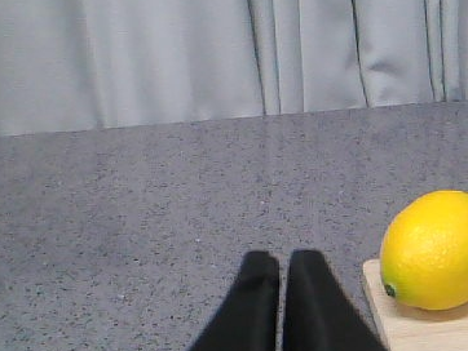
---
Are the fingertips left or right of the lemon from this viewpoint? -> left
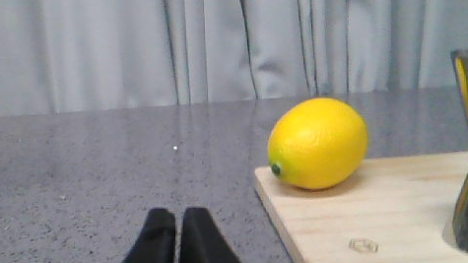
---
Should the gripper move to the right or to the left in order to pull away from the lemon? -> left
